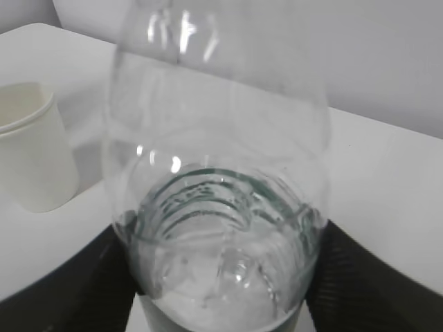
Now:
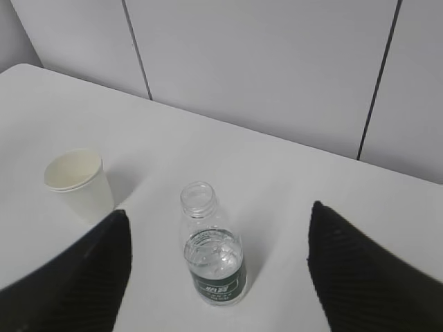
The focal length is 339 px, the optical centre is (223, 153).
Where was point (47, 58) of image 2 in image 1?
[65, 17]
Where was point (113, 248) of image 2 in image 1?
on the gripper
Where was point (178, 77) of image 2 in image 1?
[213, 20]
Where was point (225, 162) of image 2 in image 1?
[270, 140]
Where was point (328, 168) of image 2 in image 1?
out of view
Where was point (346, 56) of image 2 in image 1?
out of view
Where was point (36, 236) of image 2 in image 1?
out of view
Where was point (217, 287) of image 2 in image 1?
out of view
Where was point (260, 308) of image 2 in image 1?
out of view
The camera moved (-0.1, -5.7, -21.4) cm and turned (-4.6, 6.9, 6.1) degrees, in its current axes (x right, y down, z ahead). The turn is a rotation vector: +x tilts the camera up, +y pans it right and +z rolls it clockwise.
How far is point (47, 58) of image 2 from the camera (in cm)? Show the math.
Same point in image 1: (65, 17)
Lens distortion: small
Without the rotation = (65, 17) rotated by (4.6, -6.9, -6.1) degrees = (-12, -5)
Disparity in y = -5 - 58 = -63 px
Pixels from centre = -5 - 153 = -158 px
Depth = (focal length * move down - pixels from centre * move ahead) / disparity = (339 * (-5.7) - (-158) * (-21.4)) / (-63) = (-1932.3 - 3381.2) / (-63) = -5313.5 / (-63) = 84.3 cm
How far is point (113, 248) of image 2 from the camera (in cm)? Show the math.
Same point in image 1: it moves with the camera, so can't triangulate
Depth by eye ~ 10.2 cm
